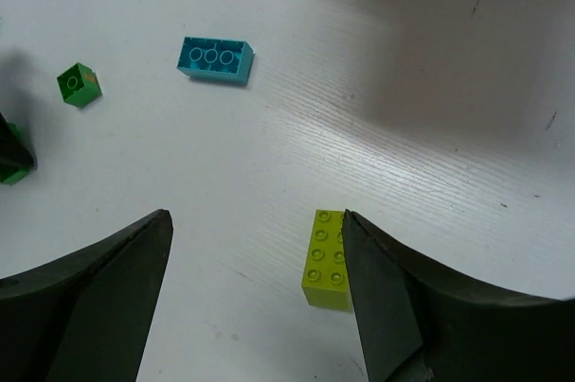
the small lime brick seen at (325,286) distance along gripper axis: 2.0cm
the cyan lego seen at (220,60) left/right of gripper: left
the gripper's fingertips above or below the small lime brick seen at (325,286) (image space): above
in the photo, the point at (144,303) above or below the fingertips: below
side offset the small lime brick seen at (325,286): right 4.2cm
